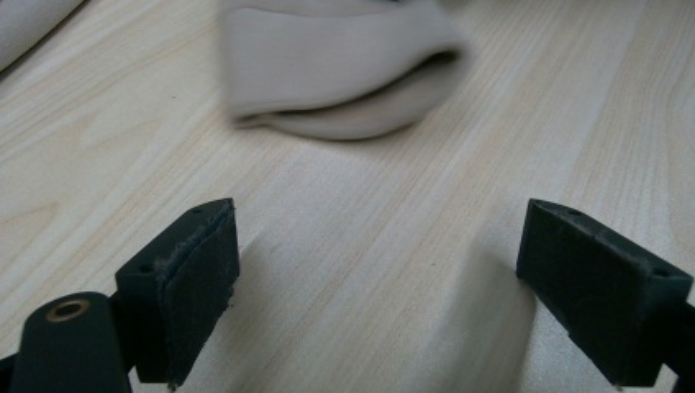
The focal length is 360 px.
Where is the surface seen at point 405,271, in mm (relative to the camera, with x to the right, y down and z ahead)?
(17, 22, 105)

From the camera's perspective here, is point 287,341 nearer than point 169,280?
No

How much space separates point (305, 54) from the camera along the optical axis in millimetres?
145

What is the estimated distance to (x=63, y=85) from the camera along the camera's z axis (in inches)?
5.41

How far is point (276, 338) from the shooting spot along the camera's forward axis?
3.82 inches

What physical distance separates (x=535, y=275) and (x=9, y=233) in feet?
0.501

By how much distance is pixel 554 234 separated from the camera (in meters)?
0.078

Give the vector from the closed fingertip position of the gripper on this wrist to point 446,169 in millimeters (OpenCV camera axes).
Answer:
(24, -17, 8)

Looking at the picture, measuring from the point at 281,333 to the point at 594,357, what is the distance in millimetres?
73

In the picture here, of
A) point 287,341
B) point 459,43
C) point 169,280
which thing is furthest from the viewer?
point 459,43

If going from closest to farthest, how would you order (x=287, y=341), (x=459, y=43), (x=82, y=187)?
(x=287, y=341) → (x=82, y=187) → (x=459, y=43)

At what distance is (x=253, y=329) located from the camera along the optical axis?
9.8 cm

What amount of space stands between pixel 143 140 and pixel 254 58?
0.177 ft

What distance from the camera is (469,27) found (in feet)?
0.507

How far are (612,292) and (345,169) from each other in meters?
0.080

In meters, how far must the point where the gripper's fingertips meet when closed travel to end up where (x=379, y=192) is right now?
0.010

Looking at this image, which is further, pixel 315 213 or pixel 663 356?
pixel 315 213

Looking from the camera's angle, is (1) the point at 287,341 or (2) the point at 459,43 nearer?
(1) the point at 287,341

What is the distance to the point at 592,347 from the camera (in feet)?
0.230

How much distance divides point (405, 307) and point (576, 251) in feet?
0.151

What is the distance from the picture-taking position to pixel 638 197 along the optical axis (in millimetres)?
116

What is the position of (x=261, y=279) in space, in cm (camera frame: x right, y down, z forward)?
(-2.5, 2.4, 10.4)

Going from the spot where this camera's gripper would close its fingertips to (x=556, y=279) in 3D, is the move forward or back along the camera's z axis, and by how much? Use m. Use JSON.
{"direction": "back", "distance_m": 0.034}

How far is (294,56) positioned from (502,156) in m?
0.090

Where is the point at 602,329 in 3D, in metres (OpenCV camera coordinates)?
(0.049, 0.026, 0.068)

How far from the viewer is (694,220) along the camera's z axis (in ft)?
0.369

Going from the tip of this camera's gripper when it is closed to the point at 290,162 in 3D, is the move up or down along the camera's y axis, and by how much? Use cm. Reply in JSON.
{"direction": "up", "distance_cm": 1.9}
